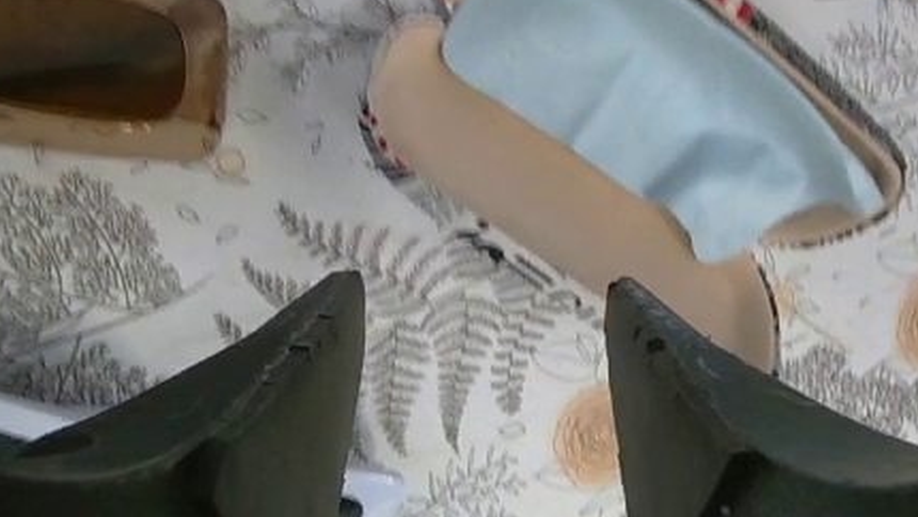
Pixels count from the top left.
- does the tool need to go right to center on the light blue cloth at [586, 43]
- Yes.
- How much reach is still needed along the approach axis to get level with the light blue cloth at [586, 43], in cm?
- 10.9 cm along the approach axis.
